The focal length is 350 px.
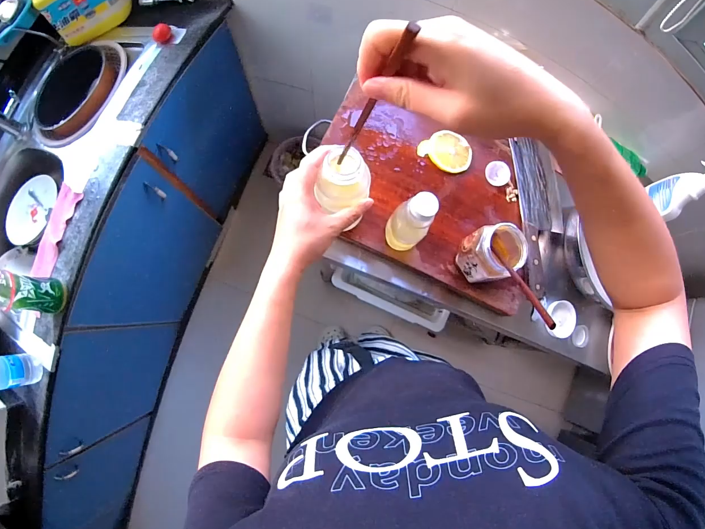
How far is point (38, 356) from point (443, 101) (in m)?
0.778

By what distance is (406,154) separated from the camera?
54.4 cm

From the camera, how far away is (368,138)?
54.7 cm

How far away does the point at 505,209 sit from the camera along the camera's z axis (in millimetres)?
542

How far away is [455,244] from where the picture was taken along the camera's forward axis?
532 mm

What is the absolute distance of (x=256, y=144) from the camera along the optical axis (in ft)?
4.031

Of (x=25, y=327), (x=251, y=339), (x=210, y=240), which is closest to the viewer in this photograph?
(x=251, y=339)

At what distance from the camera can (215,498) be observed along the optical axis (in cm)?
22.7

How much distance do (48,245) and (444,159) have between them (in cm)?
75.4

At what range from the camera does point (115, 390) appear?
2.407 feet

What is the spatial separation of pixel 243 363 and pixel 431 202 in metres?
0.269

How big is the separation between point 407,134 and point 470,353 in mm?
1030

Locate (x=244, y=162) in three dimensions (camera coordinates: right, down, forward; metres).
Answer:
(-0.384, -0.376, 1.186)

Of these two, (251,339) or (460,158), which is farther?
(460,158)

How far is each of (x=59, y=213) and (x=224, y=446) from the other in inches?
22.81

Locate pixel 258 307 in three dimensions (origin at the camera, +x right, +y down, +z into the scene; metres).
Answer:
(-0.099, 0.045, 0.357)

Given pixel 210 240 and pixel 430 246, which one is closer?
pixel 430 246

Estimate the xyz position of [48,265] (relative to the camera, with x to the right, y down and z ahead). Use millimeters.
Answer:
(-589, -8, 491)

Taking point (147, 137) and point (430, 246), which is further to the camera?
point (147, 137)

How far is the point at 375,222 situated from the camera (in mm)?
523

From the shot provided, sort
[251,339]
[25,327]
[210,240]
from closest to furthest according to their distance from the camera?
[251,339] → [25,327] → [210,240]

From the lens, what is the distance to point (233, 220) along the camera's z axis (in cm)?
127.8

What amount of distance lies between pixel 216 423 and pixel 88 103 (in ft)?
2.251
